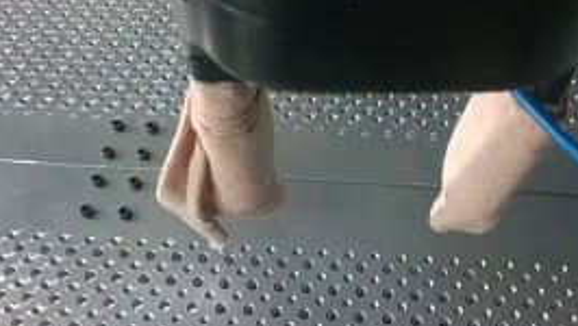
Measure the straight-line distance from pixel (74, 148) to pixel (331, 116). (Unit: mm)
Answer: 226 millimetres
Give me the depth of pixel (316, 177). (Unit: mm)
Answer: I'd say 554 millimetres.
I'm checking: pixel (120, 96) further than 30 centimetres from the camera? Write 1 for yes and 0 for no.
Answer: 1
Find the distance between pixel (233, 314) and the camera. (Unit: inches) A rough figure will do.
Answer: The camera is 19 inches from pixel (233, 314).
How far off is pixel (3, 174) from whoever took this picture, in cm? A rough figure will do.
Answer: Close to 57 centimetres.
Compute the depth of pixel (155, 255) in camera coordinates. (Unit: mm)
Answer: Close to 514 millimetres.
